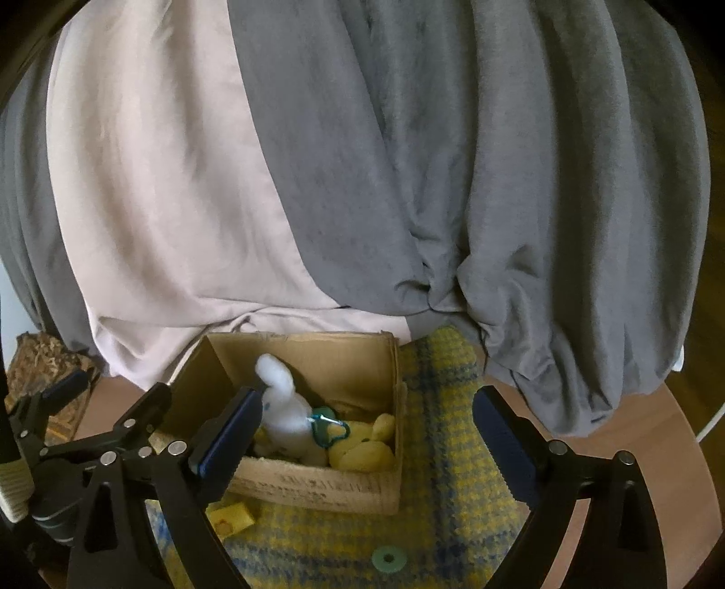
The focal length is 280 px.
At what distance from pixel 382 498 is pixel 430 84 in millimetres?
441

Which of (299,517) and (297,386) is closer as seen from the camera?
(299,517)

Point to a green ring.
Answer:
[387, 558]

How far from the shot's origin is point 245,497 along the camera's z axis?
26.7 centimetres

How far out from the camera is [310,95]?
23.0 cm

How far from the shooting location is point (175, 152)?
0.241 meters

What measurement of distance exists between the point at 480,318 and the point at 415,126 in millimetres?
273

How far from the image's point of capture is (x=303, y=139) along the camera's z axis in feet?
0.893

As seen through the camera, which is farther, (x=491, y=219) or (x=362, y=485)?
(x=491, y=219)

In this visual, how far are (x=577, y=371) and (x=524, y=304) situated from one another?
131 mm

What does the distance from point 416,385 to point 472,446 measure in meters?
0.130

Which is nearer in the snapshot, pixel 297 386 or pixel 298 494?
pixel 298 494

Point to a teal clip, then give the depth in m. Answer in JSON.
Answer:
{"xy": [328, 428], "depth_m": 0.276}

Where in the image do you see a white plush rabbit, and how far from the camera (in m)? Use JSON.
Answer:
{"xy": [285, 407], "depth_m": 0.269}

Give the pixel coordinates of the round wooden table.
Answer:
[650,451]

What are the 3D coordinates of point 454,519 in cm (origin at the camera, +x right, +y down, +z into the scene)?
(9.6, 23.0, 23.4)

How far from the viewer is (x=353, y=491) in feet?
0.606

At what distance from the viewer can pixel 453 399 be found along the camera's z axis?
0.377m

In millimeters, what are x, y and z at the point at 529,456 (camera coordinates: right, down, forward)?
(48, 43, 64)

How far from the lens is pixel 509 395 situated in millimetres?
375

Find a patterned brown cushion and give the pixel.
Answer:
(45,367)

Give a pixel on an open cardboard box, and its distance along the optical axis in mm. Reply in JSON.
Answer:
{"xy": [316, 487], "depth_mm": 187}

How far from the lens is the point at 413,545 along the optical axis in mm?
216
